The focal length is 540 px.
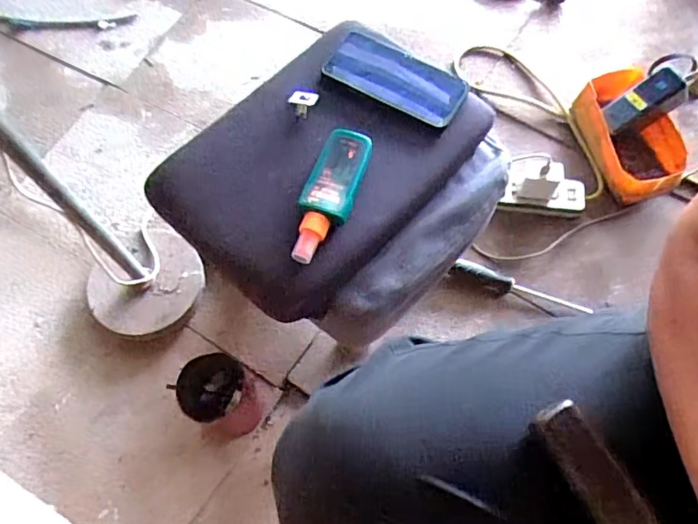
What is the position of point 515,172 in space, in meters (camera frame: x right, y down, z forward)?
(0.259, -0.139, 0.836)

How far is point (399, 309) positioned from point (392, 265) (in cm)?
5.1

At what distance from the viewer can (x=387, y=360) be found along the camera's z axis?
353 mm

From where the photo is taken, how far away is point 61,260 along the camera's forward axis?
839mm

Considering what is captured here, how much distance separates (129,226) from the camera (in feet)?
2.812

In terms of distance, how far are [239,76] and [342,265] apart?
0.566 metres

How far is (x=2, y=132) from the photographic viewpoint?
18.73 inches

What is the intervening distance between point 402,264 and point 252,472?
1.208ft

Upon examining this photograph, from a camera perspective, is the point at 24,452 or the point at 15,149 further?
the point at 24,452

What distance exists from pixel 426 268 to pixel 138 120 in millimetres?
641

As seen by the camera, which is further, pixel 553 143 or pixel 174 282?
pixel 553 143

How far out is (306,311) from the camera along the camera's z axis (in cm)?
54.9

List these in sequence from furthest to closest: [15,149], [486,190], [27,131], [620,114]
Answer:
1. [27,131]
2. [620,114]
3. [486,190]
4. [15,149]

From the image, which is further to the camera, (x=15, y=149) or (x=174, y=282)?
(x=174, y=282)

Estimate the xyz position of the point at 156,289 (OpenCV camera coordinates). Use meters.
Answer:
(-0.285, 0.040, 0.796)

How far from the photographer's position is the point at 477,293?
0.808 m

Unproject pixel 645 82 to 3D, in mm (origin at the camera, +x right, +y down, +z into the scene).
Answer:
(465, -281, 844)

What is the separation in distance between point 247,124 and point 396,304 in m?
0.253

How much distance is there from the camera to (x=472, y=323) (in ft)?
2.651

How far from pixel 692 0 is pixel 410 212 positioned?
0.890 meters

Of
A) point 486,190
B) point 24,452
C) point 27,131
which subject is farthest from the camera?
point 27,131

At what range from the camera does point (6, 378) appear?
0.769 meters

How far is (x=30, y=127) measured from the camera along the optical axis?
0.949 metres
